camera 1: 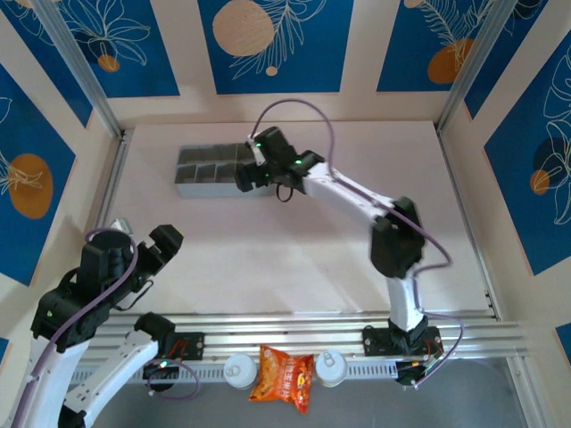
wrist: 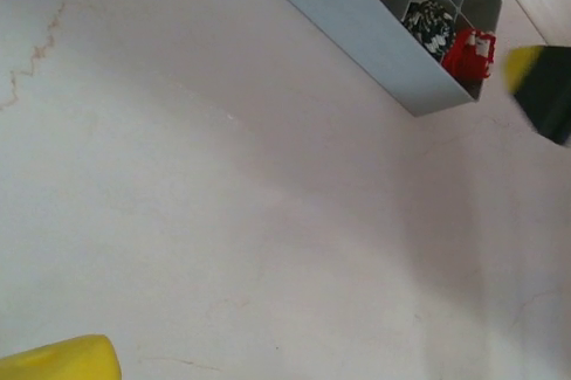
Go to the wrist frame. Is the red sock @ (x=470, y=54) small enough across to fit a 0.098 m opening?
yes
